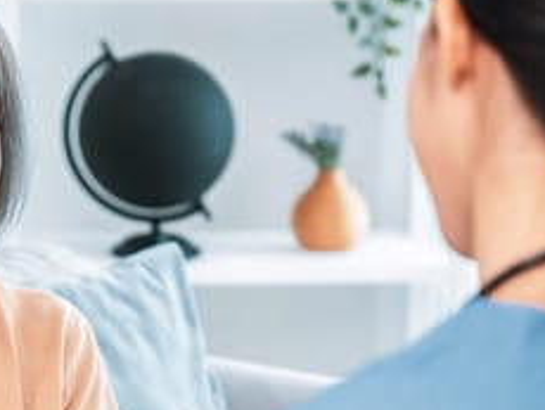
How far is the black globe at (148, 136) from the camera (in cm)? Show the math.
Edges: (148, 51), (148, 249)
Actual size ≈ 32.7 cm
Size in pixels = 249 − 51 = 198 px
Focal length ≈ 1830 px
Distance from the camera = focal length × actual size ÷ size in pixels = 1830 × 32.7 ÷ 198 = 302.2 cm
